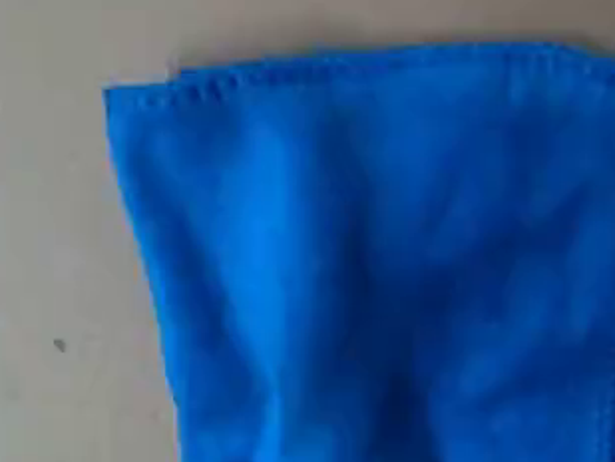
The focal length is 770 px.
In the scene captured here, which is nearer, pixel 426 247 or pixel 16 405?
pixel 426 247

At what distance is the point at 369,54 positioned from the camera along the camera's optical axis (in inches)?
6.82

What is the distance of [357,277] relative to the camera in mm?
176

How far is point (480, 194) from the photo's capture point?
6.86 inches

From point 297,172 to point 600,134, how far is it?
0.070 meters

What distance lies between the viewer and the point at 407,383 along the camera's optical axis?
18.4 cm

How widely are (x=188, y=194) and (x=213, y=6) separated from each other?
0.142 feet

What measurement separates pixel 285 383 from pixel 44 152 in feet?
0.258

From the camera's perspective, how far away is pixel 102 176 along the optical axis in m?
0.189

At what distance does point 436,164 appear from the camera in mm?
173

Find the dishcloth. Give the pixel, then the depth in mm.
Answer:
(488,333), 181 mm

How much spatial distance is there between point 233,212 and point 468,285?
5.7 centimetres

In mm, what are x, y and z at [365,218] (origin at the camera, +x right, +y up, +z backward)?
(13, 3, -175)

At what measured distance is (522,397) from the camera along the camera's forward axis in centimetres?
18.5

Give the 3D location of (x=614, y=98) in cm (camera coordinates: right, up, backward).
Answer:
(7.0, 3.0, -17.0)

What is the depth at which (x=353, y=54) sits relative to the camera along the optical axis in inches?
6.84
